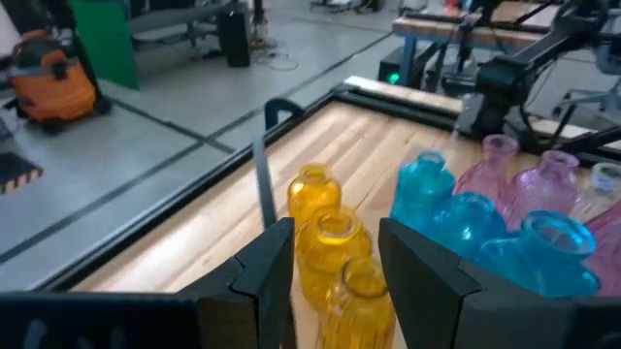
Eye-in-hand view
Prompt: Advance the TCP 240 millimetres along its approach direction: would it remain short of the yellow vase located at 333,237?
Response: no

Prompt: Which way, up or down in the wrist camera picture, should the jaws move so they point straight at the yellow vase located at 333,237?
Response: down

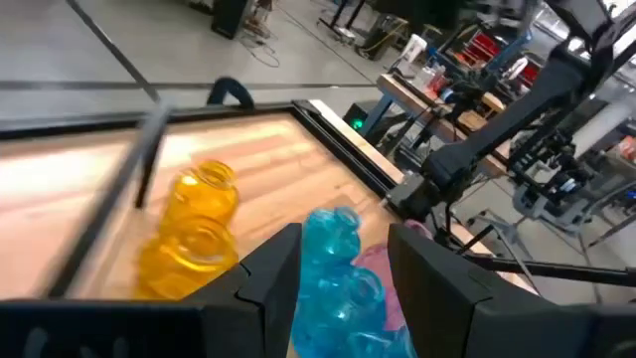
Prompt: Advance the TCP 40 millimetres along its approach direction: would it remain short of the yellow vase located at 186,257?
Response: yes

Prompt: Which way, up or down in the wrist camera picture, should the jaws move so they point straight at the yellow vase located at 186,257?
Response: down

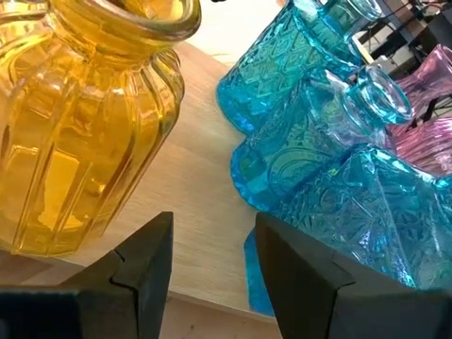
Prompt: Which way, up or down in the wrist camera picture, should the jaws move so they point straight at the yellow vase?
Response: up

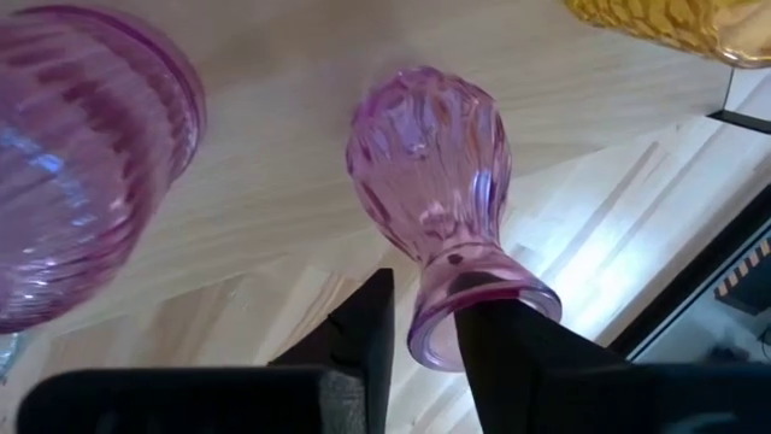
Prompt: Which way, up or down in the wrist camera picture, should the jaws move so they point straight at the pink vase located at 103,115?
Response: up

